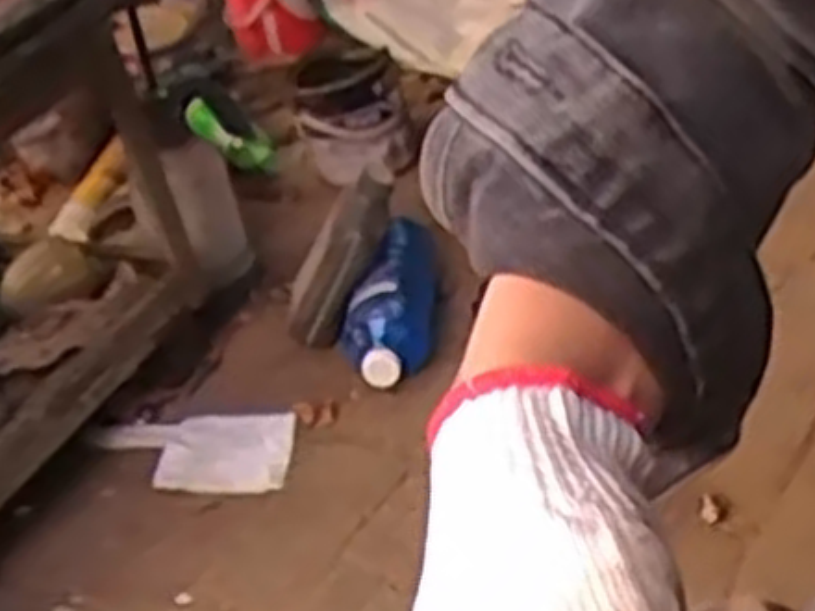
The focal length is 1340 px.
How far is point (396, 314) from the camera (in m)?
1.425
